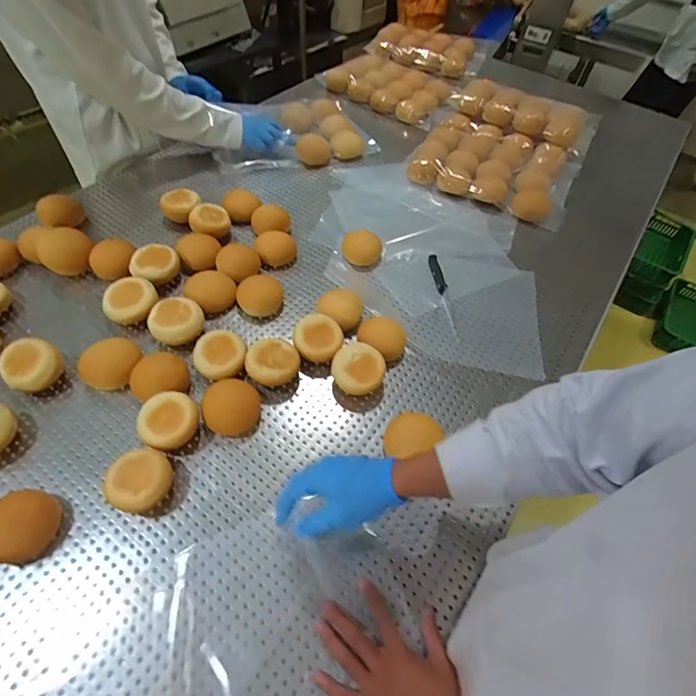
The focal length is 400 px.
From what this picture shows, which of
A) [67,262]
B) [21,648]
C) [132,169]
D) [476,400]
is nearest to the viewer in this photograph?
[21,648]

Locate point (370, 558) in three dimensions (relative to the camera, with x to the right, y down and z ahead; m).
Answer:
(0.028, 0.266, 0.506)

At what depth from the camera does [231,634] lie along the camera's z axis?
0.46 metres

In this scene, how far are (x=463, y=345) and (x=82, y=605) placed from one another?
2.110ft

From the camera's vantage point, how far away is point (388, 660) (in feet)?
1.42

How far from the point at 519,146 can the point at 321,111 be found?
532mm

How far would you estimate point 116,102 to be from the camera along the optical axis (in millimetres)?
831

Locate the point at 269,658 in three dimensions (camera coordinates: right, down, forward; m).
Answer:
(-0.087, 0.345, 0.446)

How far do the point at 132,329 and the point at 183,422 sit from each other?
23.3 centimetres

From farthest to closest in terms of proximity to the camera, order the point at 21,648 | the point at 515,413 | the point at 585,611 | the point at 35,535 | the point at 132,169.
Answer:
the point at 132,169 > the point at 35,535 > the point at 21,648 > the point at 515,413 > the point at 585,611

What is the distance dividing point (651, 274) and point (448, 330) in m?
1.41

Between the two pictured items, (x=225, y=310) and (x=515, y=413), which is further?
(x=225, y=310)

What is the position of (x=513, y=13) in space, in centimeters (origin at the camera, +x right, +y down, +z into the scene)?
(84.4, -170.4, 204.4)

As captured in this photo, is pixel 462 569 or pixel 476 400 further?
pixel 476 400

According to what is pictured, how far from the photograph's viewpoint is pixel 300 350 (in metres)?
0.64

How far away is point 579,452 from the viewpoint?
1.185ft

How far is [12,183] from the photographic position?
1.96m

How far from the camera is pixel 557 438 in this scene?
36.7cm

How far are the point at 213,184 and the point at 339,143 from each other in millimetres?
333

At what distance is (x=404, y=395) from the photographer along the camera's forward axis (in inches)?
25.28

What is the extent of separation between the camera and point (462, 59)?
1386 millimetres

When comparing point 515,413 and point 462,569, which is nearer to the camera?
point 515,413

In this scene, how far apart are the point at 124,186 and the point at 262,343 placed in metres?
0.64
